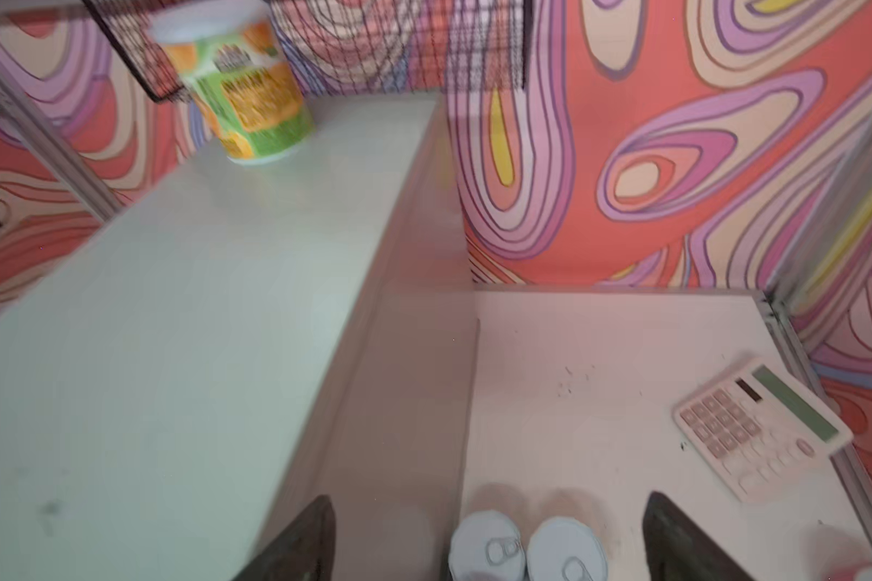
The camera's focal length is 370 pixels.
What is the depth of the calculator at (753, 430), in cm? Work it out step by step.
Actual span ~ 15.2 cm
Edge pixels: (708, 464), (809, 390)
Apparent span = sqrt((809 - 708)**2 + (464 - 390)**2) = 125 px
Distance from the camera = focal length * actual span / apparent span = 370 * 15.2 / 125 = 45.0 cm
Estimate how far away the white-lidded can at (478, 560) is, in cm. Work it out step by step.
Actual span ~ 7.3 cm
Edge pixels: (449, 567), (523, 550)
Apparent span = sqrt((523 - 449)**2 + (567 - 550)**2) = 76 px
Distance from the camera = focal length * actual span / apparent span = 370 * 7.3 / 76 = 35.5 cm
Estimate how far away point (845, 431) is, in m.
0.41
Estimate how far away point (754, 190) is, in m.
0.52
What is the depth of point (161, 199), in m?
0.27
